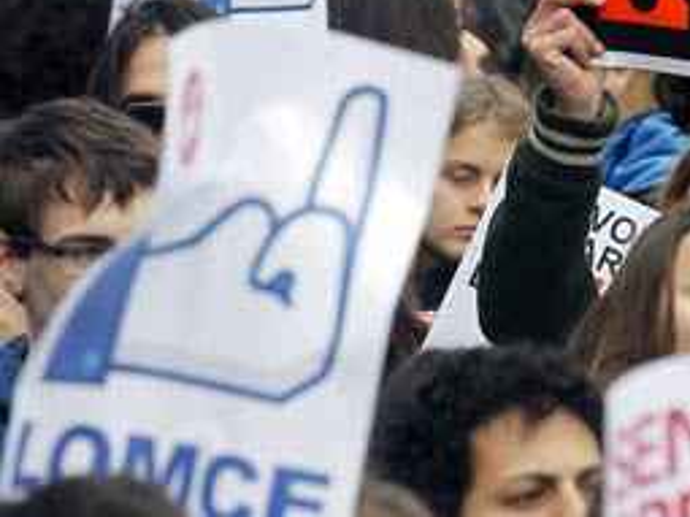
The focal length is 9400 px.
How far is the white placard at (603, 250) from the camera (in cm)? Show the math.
Opposite edges: (422, 348), (654, 210)
Actual span: about 43.0 cm
Span in the image = sqrt((654 - 422)^2 + (348 - 210)^2) = 270 px
Distance from the camera = focal length * actual span / span in the image = 9400 * 43.0 / 270 = 1497.0 cm
